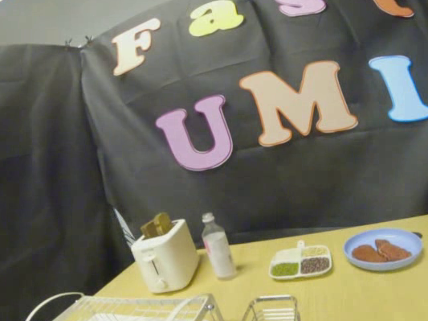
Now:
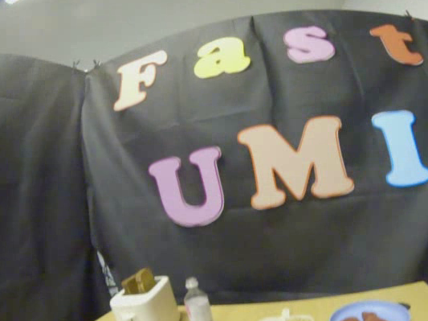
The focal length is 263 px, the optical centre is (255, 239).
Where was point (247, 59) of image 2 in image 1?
[240, 17]
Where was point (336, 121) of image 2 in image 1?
[334, 64]
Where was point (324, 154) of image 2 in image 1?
[325, 94]
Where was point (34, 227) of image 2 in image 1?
[48, 193]
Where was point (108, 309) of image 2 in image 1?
[130, 260]
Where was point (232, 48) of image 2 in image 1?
[224, 8]
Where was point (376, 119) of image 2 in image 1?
[373, 62]
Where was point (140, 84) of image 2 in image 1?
[137, 49]
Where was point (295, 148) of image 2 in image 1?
[297, 89]
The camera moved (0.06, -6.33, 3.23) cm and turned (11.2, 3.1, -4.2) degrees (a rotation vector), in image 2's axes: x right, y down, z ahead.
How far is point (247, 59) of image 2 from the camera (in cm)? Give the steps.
In image 1: (240, 17)
Lens distortion: too large to triangulate
Depth by eye ≈ 76.9 cm
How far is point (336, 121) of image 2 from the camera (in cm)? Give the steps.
In image 1: (334, 64)
Lens distortion: too large to triangulate
Depth by eye ≈ 75.0 cm
